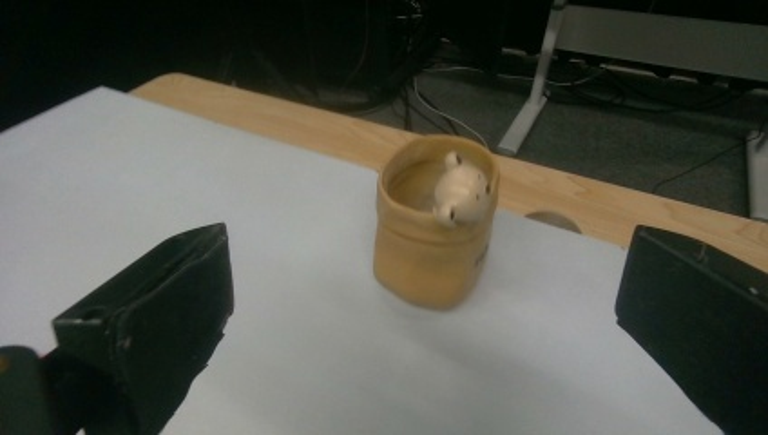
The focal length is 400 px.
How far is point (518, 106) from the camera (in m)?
1.68
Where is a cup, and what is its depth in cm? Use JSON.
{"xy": [430, 251], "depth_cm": 21.4}
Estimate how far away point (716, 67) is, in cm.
126.5
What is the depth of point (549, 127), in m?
1.56
